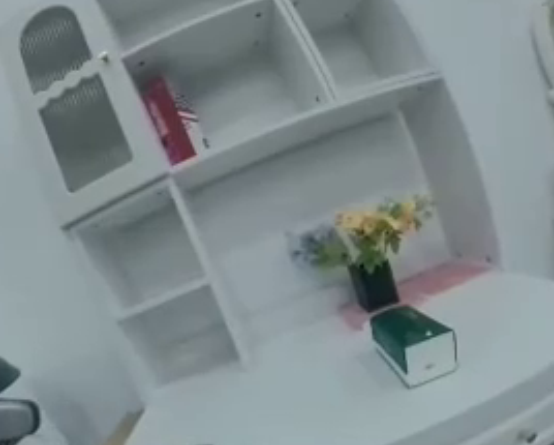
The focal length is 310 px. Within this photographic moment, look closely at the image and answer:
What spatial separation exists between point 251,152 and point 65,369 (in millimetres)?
963

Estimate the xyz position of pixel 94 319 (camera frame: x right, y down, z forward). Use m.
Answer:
(-0.603, 0.302, 0.887)

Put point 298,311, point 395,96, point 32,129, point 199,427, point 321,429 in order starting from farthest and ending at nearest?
1. point 298,311
2. point 395,96
3. point 32,129
4. point 199,427
5. point 321,429

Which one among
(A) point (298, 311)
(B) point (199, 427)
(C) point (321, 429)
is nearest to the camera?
(C) point (321, 429)

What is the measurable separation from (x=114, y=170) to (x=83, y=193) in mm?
92

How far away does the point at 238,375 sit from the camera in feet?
2.28

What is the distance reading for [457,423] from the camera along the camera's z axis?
344 mm

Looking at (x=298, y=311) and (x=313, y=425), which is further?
(x=298, y=311)

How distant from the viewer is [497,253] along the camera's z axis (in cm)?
76.9

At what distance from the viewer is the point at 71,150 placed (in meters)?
0.66

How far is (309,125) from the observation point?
0.79 m

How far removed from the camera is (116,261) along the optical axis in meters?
0.82

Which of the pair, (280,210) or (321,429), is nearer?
(321,429)

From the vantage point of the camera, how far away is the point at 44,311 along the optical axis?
2.870ft

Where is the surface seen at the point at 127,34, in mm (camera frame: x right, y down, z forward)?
(-459, -645, 933)

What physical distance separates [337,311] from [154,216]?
24.56 inches

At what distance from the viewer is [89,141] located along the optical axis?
0.66 meters

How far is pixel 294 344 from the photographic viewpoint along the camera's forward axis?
0.78 m

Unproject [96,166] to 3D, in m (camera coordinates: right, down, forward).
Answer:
(-0.406, -0.145, 0.660)

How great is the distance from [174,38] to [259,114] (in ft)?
1.06

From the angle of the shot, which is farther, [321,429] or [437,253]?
[437,253]

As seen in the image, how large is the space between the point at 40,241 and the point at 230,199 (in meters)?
0.67

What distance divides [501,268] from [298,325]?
0.59m
